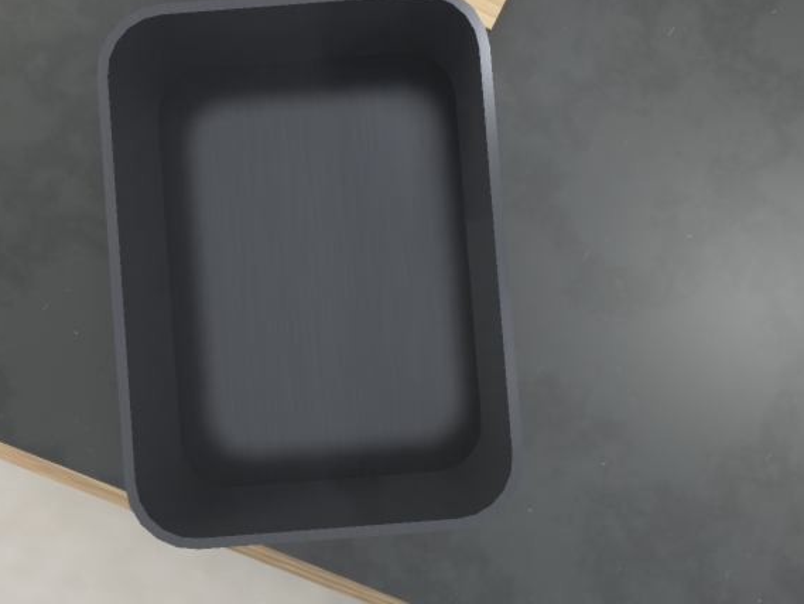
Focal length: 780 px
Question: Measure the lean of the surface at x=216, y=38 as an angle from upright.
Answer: 0 degrees.

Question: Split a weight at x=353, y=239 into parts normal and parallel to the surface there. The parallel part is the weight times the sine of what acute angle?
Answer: 0 degrees.

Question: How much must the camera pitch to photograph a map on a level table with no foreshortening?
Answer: 3 degrees.

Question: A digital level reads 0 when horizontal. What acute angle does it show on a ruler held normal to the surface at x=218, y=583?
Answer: 0 degrees.

